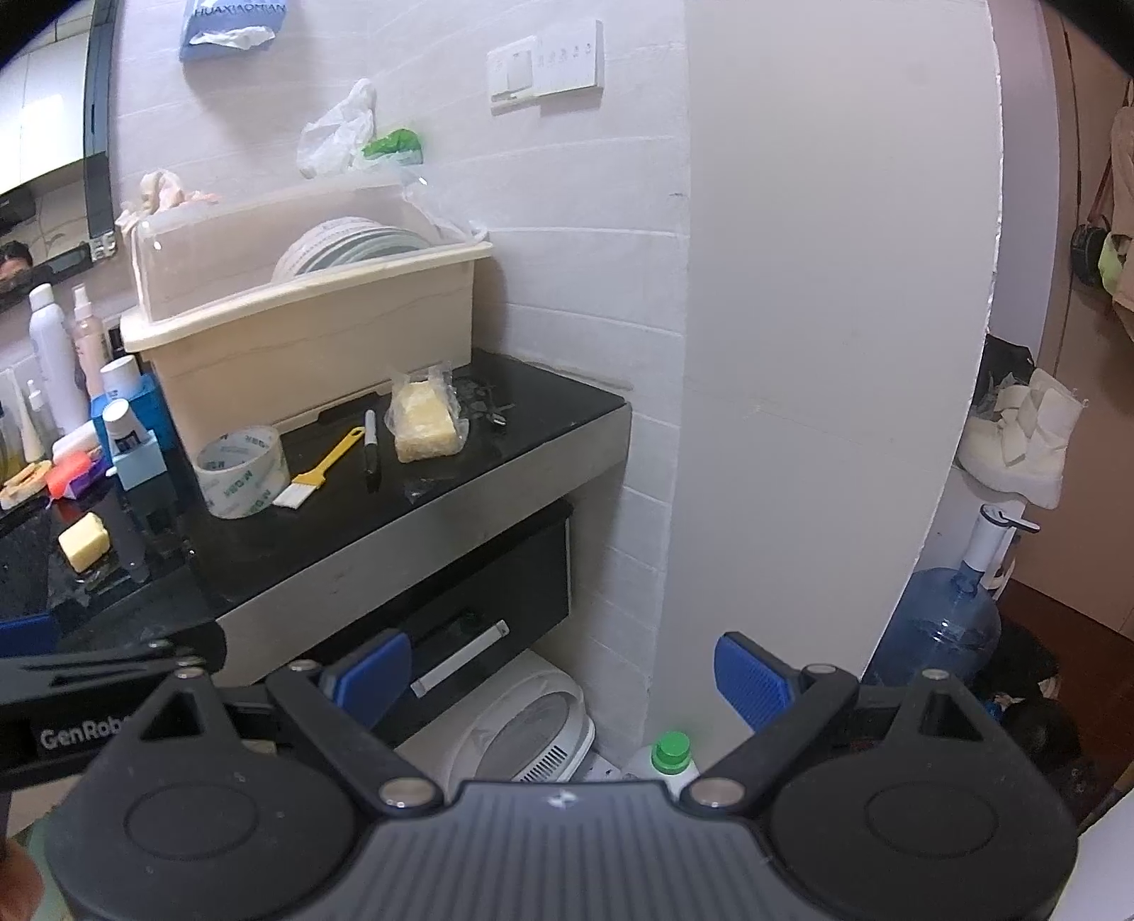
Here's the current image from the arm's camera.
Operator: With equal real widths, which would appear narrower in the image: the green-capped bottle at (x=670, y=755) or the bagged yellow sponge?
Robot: the green-capped bottle
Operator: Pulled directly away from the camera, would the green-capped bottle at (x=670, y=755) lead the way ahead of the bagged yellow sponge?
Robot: yes
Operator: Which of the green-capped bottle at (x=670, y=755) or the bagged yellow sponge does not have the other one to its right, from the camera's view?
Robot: the green-capped bottle
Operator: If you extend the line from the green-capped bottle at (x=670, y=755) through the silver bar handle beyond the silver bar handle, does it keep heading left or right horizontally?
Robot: left
